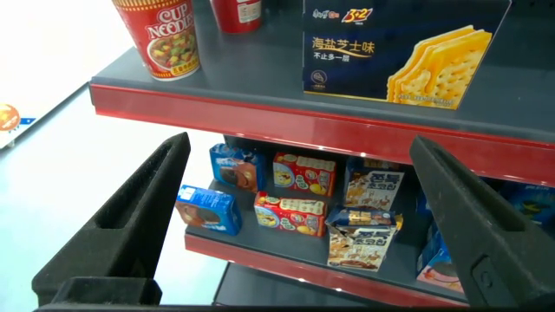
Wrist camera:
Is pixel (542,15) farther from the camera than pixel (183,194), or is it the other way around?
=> pixel (183,194)
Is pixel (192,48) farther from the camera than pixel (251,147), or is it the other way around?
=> pixel (251,147)
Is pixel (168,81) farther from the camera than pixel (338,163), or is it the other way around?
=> pixel (338,163)
